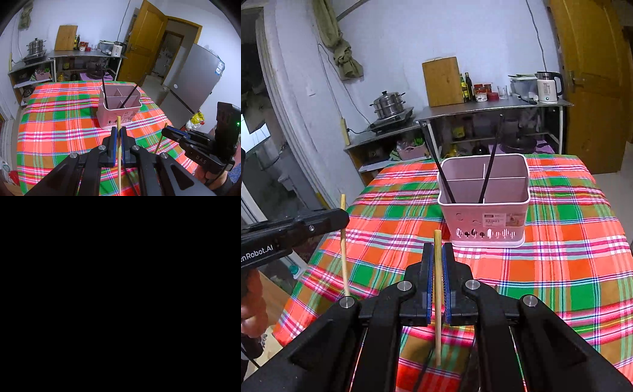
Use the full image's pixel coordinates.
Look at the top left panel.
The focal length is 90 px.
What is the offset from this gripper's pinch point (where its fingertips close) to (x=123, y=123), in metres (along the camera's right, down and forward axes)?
(0.017, 0.042, 0.260)

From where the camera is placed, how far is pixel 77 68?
1.391 metres

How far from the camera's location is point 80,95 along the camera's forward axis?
0.448 m

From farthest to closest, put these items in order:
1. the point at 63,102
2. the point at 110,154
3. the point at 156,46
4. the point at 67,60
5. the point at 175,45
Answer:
the point at 175,45
the point at 156,46
the point at 67,60
the point at 63,102
the point at 110,154

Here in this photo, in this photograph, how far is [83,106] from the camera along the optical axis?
15.65 inches

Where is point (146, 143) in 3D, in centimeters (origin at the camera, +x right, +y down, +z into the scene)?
(11.6, 15.8, 35.5)

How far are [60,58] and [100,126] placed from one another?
138.9 centimetres

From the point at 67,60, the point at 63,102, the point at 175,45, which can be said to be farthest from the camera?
the point at 175,45

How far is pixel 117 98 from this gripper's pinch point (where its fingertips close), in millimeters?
207

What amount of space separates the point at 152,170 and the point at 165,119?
49.9cm

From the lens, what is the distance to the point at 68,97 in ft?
1.361

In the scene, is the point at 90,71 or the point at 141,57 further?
the point at 141,57

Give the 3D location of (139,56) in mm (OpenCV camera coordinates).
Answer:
(400, -982, 1618)

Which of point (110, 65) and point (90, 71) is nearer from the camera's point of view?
point (90, 71)

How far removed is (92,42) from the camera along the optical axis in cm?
131.4

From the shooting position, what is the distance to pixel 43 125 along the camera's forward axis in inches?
10.52

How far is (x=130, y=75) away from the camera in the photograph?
185.3 centimetres

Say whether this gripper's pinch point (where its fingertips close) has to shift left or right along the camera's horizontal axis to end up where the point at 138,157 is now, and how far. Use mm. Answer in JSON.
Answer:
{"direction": "right", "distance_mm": 17}

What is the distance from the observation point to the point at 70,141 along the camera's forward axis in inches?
10.70

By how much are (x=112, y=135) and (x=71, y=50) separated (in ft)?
5.102

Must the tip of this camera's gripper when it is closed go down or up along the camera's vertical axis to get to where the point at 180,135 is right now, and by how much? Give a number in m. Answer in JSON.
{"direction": "down", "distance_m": 0.020}

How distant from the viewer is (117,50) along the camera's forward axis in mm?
1234

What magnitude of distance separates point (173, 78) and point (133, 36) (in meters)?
2.050

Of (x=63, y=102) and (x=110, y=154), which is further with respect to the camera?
(x=63, y=102)

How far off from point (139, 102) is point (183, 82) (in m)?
1.002

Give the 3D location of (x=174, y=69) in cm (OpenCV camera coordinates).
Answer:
(178.4, -118.4, 248.3)

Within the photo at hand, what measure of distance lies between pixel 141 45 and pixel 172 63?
169.4 centimetres
